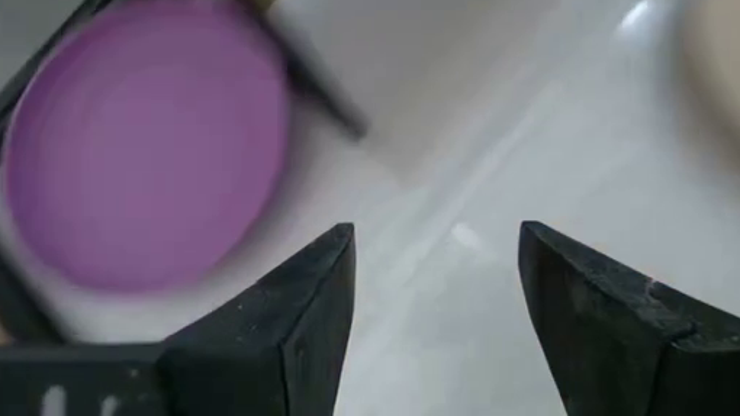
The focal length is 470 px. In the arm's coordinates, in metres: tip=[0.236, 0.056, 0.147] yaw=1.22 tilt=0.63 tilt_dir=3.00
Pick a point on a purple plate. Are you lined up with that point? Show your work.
Purple plate: at (147, 134)
Going straight down, the gripper lands at: (463, 269)
Offset right in the image ≈ -0.211 m
Offset up in the image ≈ 0.092 m
Image right, in the arm's axes = (cos(yaw), sin(yaw)) = (cos(1.22), sin(1.22)) = (0.344, 0.939)
Image up, in the arm's axes = (-sin(yaw), cos(yaw)) = (-0.939, 0.344)
Move = offset right · image right + offset up · image up = -0.211 · (0.344, 0.939) + 0.092 · (-0.939, 0.344) = (-0.159, -0.166) m
Target = tip + move = (0.236, 0.056) + (-0.159, -0.166) = (0.077, -0.110) m
Length of the move = √((-0.159)² + (-0.166)²) = 0.230 m
Lined up (within 0.02 m)? 0.230 ≥ 0.02, so no
